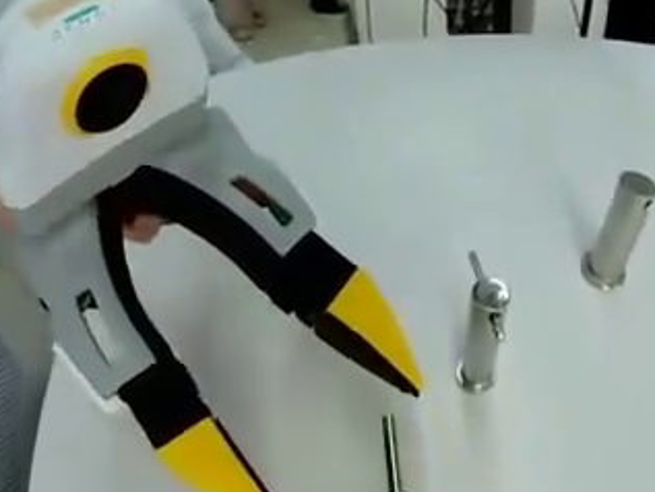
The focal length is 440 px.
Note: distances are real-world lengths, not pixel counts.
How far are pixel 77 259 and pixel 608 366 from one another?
221mm

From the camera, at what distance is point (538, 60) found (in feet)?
1.284

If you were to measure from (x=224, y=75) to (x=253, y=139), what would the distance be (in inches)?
6.92

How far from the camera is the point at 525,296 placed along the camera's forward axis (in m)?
0.204

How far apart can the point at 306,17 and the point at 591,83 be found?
3.125 metres

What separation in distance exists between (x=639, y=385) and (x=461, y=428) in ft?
0.294

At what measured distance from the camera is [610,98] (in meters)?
0.329

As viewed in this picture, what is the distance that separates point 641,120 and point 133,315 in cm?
39.6

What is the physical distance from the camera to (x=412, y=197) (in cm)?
26.9

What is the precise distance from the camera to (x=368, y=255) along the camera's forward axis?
24.2 cm

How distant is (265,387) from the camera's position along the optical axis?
197 mm

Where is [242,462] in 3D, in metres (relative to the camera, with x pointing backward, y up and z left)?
(-0.120, -0.064, 0.027)

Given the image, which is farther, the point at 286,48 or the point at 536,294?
the point at 286,48

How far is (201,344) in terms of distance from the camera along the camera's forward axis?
8.72 inches

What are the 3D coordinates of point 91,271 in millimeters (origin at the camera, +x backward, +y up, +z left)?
(-124, -6, 75)

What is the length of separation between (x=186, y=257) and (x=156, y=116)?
0.521 ft

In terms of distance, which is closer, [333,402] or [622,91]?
[333,402]

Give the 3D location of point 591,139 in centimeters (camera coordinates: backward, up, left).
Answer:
(-28.7, 8.9, -19.9)

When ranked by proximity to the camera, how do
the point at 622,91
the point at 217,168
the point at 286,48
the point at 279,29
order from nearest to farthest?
the point at 217,168
the point at 622,91
the point at 286,48
the point at 279,29

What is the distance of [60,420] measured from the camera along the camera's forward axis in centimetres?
20.4

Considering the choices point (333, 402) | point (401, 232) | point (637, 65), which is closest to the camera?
point (333, 402)

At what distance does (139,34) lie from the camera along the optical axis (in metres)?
0.094

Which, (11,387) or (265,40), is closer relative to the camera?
(11,387)
